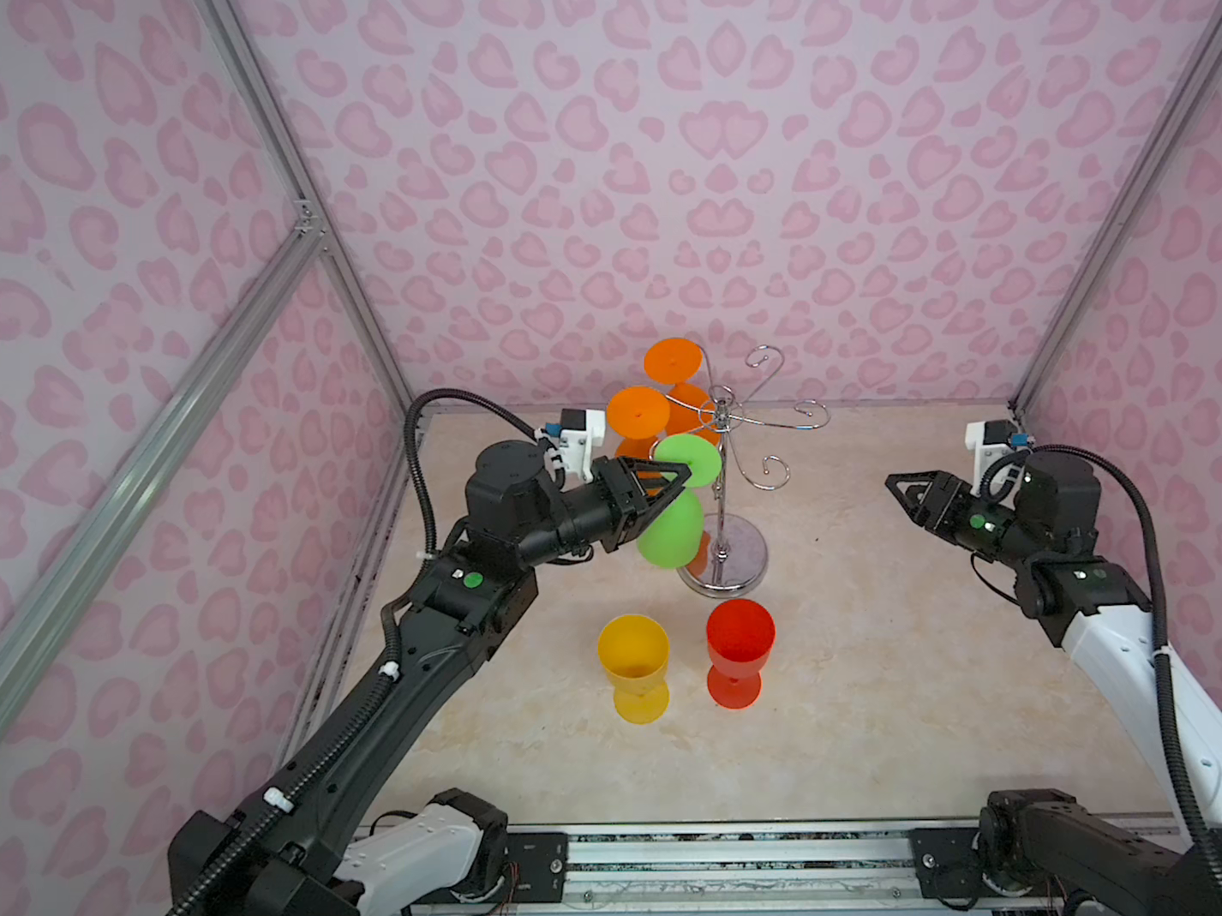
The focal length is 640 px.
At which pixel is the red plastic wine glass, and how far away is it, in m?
(739, 635), 0.764 m
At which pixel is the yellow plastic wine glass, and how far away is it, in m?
(634, 653), 0.796 m
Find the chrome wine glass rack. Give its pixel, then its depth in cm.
(726, 565), 101.4 cm
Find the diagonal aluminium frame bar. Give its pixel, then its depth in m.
(180, 425), 0.672 m
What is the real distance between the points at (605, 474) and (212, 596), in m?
0.538
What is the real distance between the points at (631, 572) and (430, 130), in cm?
69.1
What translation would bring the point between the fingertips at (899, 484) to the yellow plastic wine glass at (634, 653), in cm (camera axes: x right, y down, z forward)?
-32.7, 21.0, 0.4
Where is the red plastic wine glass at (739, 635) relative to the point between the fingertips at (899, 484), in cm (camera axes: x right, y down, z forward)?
-19.9, 17.9, -2.8
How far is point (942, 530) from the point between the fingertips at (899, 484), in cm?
10.9
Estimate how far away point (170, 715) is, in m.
0.712
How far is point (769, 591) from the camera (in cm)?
99.0
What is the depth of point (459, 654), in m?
0.495
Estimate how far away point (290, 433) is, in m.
0.911
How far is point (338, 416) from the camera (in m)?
1.036
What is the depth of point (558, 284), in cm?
106.1
